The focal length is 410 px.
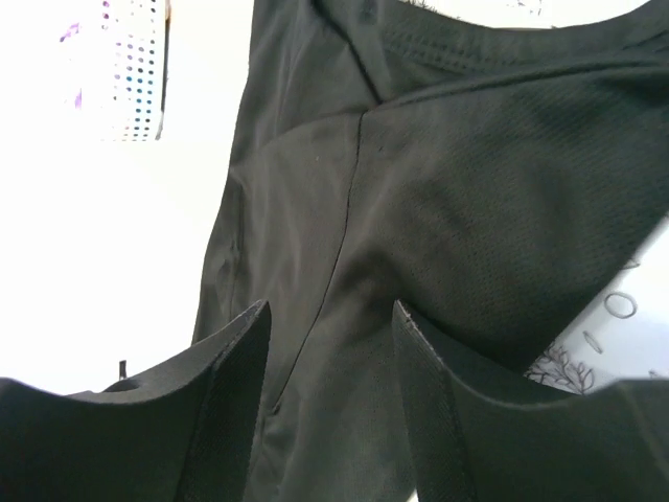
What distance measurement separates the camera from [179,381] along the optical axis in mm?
76

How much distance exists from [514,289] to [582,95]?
4.9cm

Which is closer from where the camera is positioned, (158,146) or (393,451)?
(393,451)

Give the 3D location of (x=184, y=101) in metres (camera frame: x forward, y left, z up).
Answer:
(0.425, 0.156, 0.160)

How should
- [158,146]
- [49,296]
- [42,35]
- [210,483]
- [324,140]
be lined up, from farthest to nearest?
[49,296]
[42,35]
[158,146]
[324,140]
[210,483]

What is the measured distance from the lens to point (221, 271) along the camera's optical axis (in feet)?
0.998

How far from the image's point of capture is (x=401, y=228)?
0.447 feet

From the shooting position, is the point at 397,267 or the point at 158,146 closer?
the point at 397,267

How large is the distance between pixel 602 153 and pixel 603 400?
0.077 metres

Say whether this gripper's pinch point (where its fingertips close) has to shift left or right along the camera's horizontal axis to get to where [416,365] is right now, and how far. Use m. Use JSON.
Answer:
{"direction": "right", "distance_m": 0.023}

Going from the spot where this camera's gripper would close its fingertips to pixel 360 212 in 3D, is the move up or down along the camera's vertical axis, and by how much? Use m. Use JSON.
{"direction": "up", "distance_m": 0.036}

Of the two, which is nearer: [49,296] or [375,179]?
[375,179]

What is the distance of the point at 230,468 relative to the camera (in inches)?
3.63

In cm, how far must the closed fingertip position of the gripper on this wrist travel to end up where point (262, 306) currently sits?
2.6

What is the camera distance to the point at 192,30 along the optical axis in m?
0.392

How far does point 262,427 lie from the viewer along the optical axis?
0.258m

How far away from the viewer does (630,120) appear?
9.0cm

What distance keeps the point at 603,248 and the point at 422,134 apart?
6.4 cm

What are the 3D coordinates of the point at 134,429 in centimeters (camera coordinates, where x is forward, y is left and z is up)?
(5.0, 2.5, -2.1)

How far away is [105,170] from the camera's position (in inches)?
30.50

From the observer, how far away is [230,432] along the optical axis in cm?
9.3

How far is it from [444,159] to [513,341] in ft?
0.181

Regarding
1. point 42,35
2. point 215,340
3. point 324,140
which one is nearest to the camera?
point 215,340

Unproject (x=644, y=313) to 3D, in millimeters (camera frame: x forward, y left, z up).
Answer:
(91, -69, -13)

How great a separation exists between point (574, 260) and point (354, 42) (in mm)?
122

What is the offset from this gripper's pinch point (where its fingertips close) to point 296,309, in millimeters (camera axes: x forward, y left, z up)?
(63, 18, -8)

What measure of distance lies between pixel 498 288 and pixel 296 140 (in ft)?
0.415
